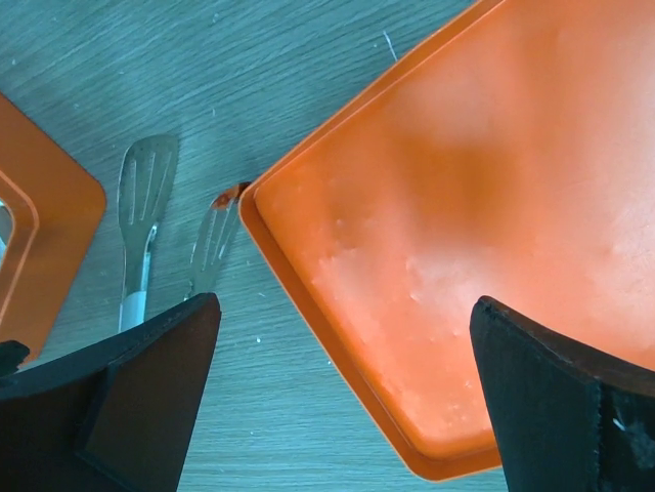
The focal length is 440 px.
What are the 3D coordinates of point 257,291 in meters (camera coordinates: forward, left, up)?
(0.279, 0.043, -0.029)

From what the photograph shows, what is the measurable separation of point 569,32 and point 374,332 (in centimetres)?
17.6

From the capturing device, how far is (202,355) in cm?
13.5

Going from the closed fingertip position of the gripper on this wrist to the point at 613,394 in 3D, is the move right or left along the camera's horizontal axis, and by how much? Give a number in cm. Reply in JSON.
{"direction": "right", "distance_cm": 4.1}

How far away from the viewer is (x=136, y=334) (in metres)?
0.106

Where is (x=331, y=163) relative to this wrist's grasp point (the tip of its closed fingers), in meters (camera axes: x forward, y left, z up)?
(0.087, 0.002, 0.064)

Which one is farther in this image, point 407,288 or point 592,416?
point 407,288

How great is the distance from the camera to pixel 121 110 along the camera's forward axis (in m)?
0.278

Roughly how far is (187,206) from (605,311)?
9.43 inches

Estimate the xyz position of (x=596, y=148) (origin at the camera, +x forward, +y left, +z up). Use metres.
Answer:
(0.188, -0.118, 0.043)

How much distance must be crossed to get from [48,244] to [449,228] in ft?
0.796

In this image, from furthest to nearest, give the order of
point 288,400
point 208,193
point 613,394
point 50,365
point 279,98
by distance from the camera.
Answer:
1. point 288,400
2. point 208,193
3. point 279,98
4. point 50,365
5. point 613,394

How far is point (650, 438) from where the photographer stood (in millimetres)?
58

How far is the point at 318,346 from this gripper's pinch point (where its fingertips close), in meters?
0.133

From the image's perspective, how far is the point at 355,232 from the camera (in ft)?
0.794

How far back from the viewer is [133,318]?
328 mm

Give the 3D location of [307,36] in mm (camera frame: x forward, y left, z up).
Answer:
(222, 10, 104)

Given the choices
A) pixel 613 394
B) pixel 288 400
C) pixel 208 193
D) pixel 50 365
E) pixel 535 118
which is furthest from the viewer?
pixel 288 400

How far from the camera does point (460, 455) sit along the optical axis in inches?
10.11

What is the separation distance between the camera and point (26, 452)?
6.3 cm

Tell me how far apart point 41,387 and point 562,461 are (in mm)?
95

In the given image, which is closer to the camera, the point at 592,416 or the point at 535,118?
the point at 592,416

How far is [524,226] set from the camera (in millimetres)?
208

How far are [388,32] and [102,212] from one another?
220mm

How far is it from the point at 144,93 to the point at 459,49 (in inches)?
7.14

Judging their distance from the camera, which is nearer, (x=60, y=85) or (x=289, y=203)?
(x=289, y=203)

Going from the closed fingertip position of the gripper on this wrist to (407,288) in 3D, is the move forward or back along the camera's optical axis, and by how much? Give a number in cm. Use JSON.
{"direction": "forward", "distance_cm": 9.2}
